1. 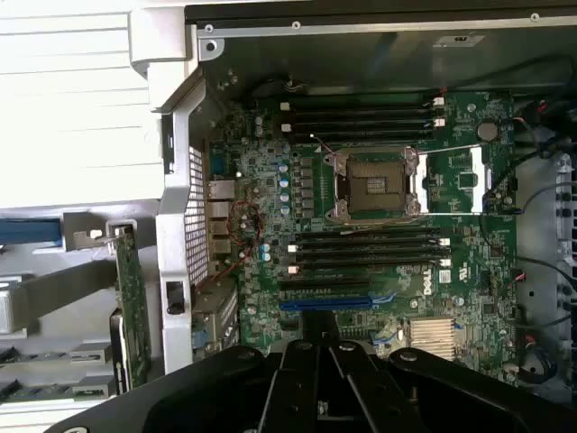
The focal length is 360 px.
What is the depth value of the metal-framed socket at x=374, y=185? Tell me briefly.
0.36 m from the camera.
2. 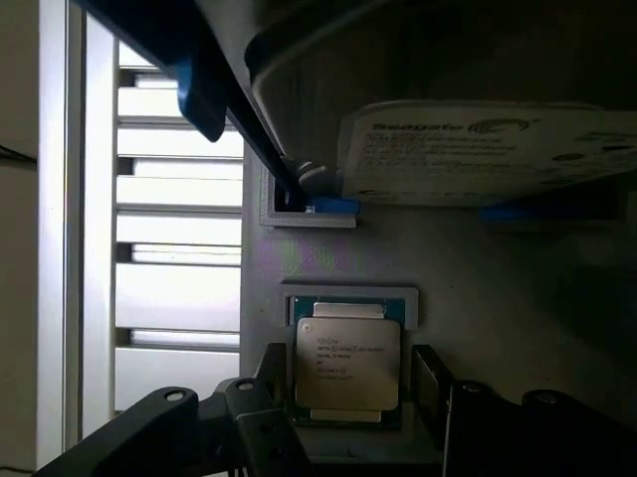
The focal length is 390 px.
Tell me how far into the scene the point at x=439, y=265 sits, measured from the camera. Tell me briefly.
Maybe 0.17 m.
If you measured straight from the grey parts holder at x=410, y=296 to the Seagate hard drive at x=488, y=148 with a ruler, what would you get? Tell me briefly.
Somewhere around 0.10 m.
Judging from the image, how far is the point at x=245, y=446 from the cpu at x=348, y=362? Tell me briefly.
Close to 0.08 m.
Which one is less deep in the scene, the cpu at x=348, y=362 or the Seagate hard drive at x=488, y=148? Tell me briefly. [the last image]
I'd say the Seagate hard drive.
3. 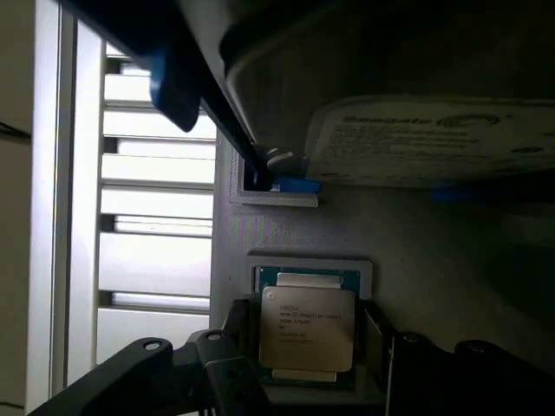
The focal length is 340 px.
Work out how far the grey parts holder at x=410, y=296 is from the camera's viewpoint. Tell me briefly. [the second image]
0.16 m.
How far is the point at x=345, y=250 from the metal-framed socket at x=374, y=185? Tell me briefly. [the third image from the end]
Best guess: 0.07 m.
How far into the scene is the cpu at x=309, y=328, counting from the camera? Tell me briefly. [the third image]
0.15 m, roughly.
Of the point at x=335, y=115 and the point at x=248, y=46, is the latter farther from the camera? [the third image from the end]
no
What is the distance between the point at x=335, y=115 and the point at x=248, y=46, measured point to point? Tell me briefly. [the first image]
Close to 0.15 m.
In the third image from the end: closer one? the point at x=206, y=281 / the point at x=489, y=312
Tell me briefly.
The point at x=206, y=281, it seems.
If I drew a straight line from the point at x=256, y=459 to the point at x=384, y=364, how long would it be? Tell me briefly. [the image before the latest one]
Roughly 0.09 m in a straight line.
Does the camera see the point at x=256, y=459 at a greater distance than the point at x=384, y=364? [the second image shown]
no
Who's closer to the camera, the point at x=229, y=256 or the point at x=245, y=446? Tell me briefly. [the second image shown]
The point at x=245, y=446 is closer.
